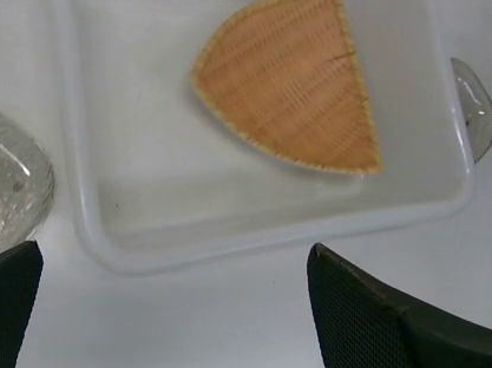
If the two vertical halves of the frame changed places, would the part of the white plastic bin at x=166, y=253 be found to the left of the centre line?
no
Splitting the image down the middle, would the right piece hold less or more of the white plastic bin at x=166, y=253 than the left piece?
less
